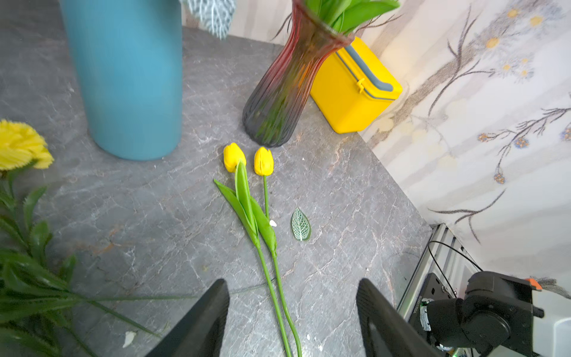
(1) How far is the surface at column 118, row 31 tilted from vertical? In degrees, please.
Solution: 2°.
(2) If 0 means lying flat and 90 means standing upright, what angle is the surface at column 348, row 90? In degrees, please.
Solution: 86°.
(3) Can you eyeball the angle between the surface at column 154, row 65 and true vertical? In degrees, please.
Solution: 7°.
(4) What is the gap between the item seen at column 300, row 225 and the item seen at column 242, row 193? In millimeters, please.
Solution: 70 mm.
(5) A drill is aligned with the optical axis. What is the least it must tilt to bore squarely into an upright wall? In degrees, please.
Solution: 46°.
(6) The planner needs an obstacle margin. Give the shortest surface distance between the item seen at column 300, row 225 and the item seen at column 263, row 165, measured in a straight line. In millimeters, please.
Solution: 71 mm.
